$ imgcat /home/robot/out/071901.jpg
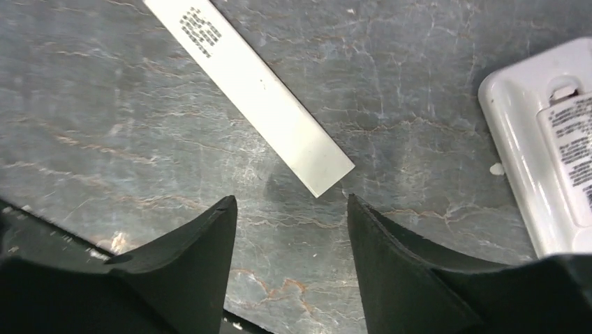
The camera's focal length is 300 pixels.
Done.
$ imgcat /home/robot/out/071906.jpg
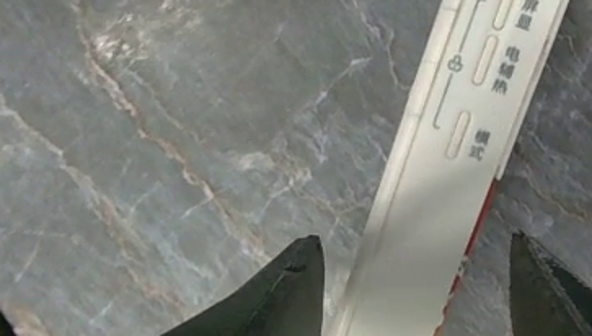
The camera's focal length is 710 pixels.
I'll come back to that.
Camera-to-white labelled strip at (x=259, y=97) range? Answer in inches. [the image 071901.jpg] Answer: 6.7 inches
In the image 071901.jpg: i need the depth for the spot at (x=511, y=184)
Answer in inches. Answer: 5.9 inches
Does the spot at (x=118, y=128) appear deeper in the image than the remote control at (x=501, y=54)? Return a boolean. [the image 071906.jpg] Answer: True
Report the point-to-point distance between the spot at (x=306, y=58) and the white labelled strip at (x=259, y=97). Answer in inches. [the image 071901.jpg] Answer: 1.3 inches
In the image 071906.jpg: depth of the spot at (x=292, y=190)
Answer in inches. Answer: 7.1 inches
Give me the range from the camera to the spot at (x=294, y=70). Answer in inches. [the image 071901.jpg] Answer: 6.6 inches
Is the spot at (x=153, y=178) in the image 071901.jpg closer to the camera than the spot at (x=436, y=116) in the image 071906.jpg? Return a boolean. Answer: False
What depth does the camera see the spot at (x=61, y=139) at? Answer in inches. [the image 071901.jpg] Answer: 8.0 inches
